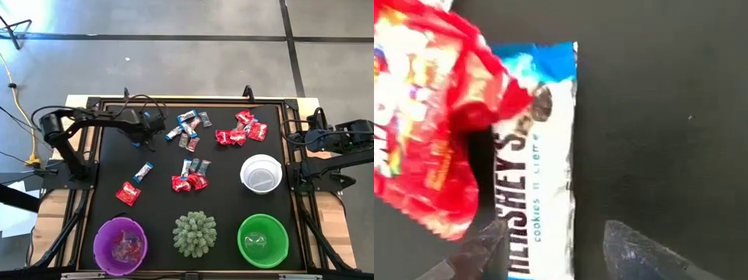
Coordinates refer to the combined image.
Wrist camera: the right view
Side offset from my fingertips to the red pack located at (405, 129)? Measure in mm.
51 mm left or so.
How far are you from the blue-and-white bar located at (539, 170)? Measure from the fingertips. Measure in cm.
Distance is 2.4 cm.
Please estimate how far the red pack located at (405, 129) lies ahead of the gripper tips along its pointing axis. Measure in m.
About 0.008 m.
